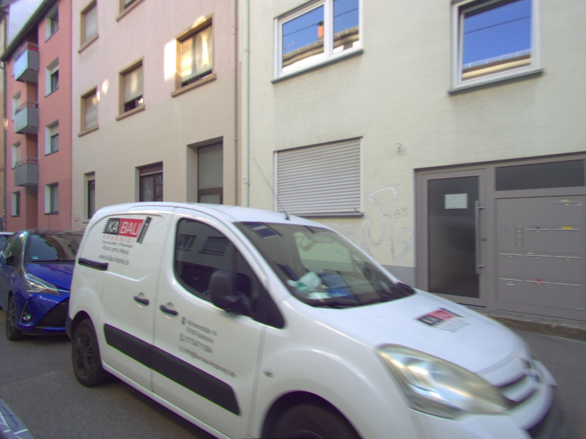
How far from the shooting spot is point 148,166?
11.1m

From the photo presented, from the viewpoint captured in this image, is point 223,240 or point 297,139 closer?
point 223,240

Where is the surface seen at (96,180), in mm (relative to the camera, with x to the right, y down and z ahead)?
(-7247, -1392, 13262)

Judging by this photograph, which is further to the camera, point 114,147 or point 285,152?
point 114,147

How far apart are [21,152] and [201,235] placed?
22.0 metres

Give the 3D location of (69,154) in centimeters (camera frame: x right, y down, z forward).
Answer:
(-928, -263, 1491)

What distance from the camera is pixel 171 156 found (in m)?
10.0

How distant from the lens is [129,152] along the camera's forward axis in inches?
456

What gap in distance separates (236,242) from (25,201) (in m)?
20.9

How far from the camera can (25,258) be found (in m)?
5.19

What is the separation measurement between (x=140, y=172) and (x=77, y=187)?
16.3 ft

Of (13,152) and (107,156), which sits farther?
(13,152)

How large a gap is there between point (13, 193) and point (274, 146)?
20.8 meters

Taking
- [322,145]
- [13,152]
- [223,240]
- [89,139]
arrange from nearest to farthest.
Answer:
[223,240]
[322,145]
[89,139]
[13,152]

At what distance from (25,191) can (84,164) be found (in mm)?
8064

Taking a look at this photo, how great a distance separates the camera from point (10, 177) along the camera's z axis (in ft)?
69.1

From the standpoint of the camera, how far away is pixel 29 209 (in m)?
19.1

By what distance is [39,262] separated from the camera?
5150 mm

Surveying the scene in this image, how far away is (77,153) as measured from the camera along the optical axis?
14.5m

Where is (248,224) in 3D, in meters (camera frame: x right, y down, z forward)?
(-0.31, 0.04, 2.51)

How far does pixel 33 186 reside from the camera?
1875 centimetres

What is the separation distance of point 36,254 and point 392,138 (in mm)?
6447

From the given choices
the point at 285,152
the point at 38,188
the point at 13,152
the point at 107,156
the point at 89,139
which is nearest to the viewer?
the point at 285,152
